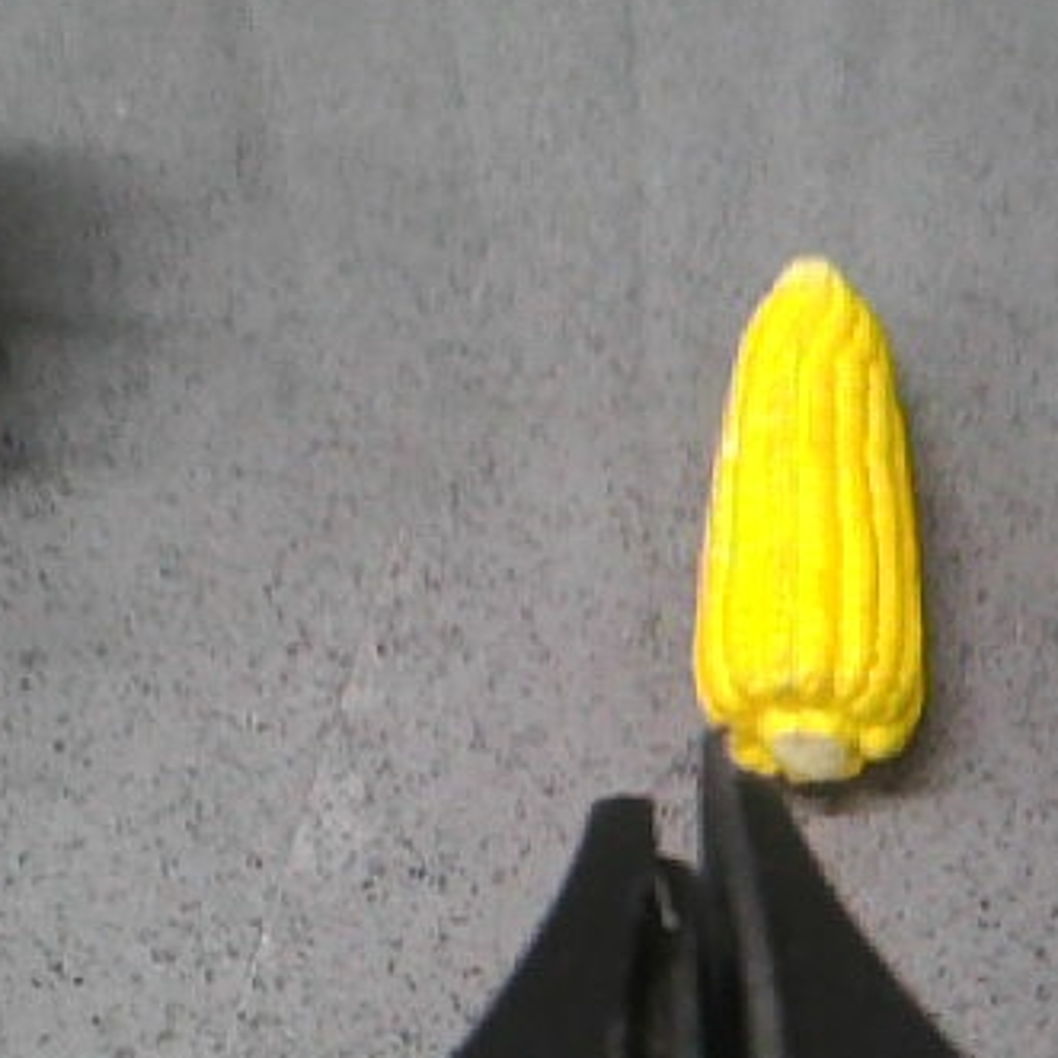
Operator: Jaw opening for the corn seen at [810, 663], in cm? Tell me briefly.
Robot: The corn seen at [810, 663] has a width of 4.8 cm.
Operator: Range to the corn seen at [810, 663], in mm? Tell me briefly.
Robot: From the lens, the corn seen at [810, 663] is about 329 mm away.
